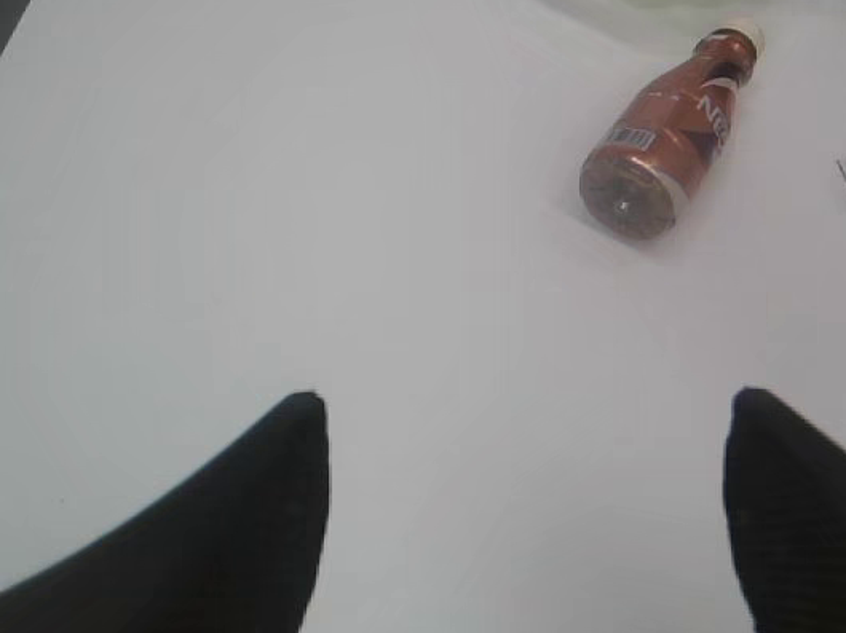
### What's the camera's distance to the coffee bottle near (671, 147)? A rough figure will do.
It's 39 cm away.

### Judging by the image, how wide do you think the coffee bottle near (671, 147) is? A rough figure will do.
Somewhere near 5 cm.

